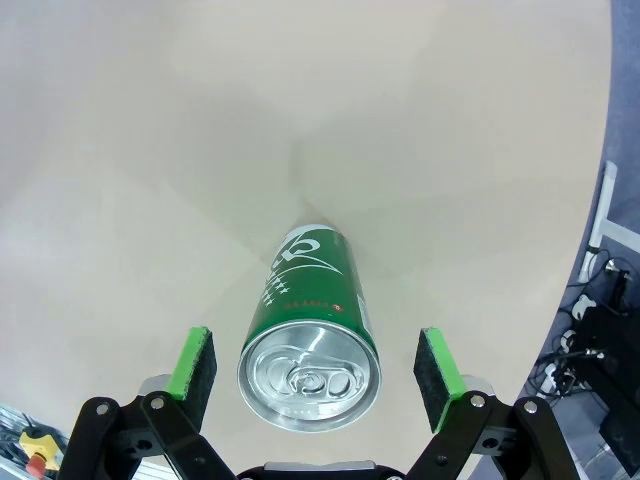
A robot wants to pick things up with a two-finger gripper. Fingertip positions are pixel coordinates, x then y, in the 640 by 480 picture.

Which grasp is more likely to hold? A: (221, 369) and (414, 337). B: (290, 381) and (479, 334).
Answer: A

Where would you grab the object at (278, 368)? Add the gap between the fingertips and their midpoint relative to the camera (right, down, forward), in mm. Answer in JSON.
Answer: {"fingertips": [[226, 335], [397, 341]], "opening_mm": 74, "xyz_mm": [-4, 40, 152]}

